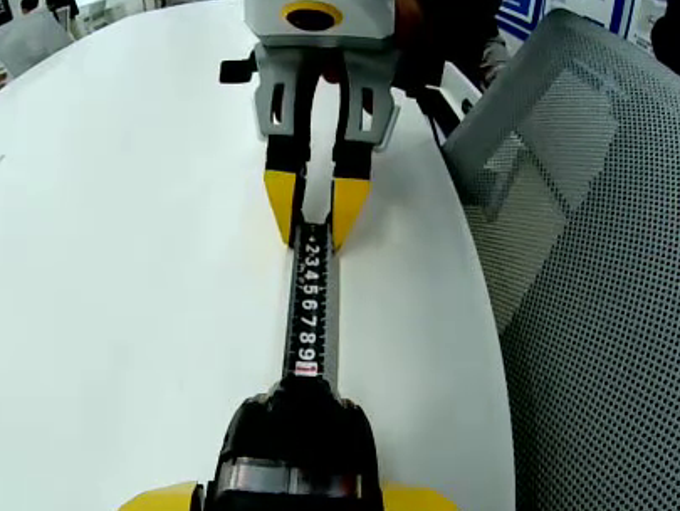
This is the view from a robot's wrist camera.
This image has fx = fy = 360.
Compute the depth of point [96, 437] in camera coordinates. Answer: 5.3 inches
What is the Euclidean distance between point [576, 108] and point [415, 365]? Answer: 9.7 inches
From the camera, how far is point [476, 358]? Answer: 7.4 inches
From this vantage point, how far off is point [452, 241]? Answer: 9.8 inches
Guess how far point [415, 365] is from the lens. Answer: 7.2 inches
